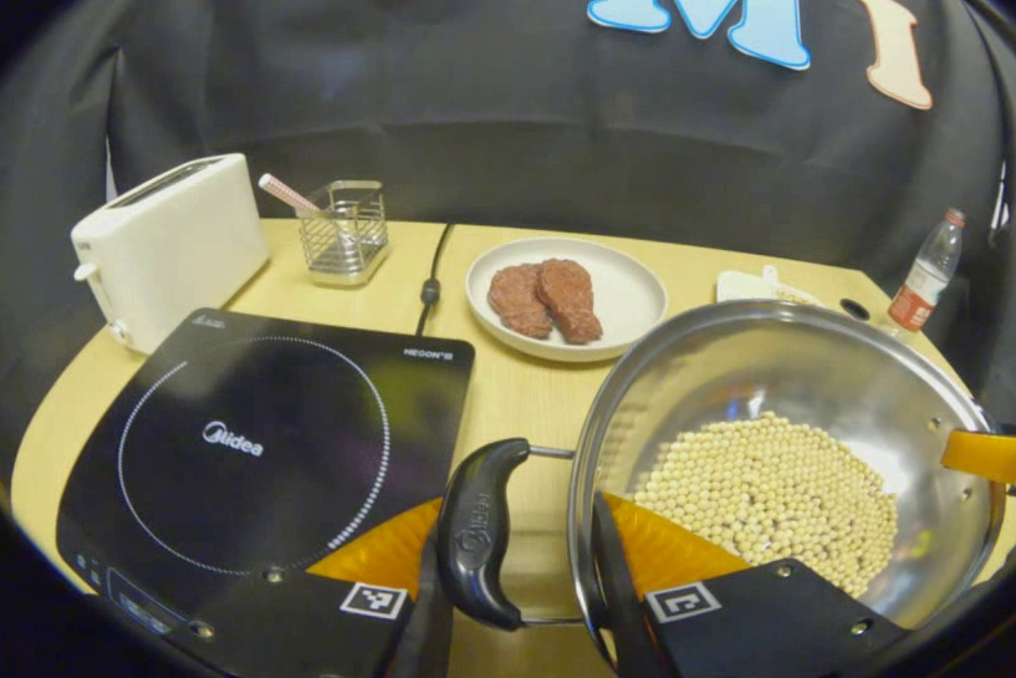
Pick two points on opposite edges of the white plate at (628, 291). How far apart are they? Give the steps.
Real size ≈ 21.6 cm
Edges: (468, 299), (665, 299)
Apparent size = 665 - 468 = 197 px
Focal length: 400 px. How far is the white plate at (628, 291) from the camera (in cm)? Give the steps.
Distance = focal length · real size / apparent size = 400 · 21.6 / 197 = 43.9 cm
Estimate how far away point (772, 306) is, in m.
0.221
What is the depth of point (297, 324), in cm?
28.5
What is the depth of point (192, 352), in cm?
24.1
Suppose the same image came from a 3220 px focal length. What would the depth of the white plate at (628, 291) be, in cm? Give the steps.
Distance = focal length · real size / apparent size = 3220 · 21.6 / 197 = 353.1 cm
